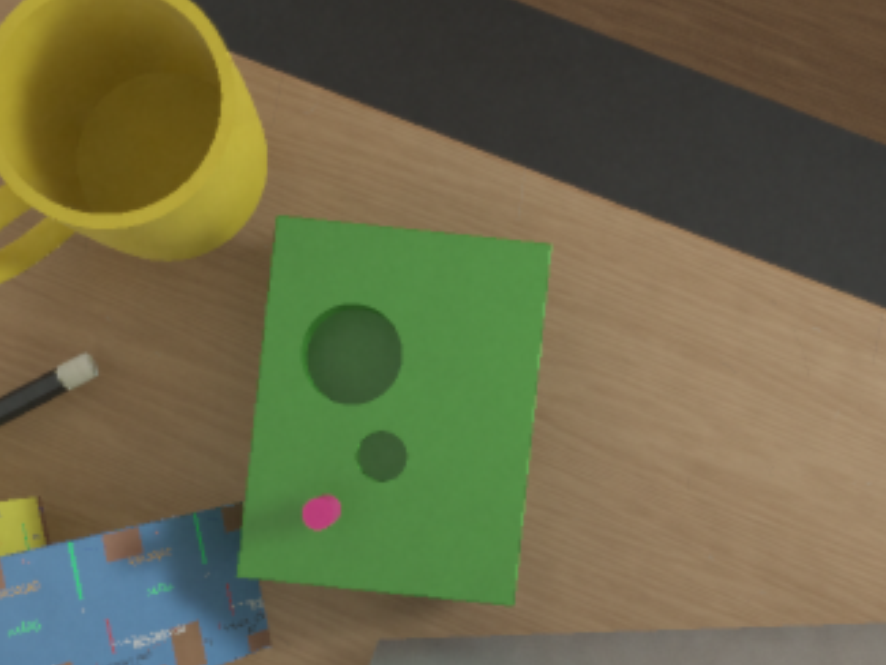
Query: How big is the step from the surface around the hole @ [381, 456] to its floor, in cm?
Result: 0.9 cm.
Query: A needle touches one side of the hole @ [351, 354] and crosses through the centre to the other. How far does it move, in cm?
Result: 3.1 cm.
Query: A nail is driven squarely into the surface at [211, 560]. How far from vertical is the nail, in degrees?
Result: 58 deg.
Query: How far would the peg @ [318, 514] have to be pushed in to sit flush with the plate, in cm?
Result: 2.9 cm.
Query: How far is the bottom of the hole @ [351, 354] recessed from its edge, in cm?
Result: 1.8 cm.
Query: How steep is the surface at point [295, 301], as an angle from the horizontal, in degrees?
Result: 0 deg.
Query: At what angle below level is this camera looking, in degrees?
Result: 86 deg.
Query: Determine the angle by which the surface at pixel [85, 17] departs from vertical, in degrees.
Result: 0 deg.
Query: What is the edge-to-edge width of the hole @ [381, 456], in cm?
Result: 1.6 cm.
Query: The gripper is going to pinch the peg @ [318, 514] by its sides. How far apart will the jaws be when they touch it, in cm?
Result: 0.9 cm.
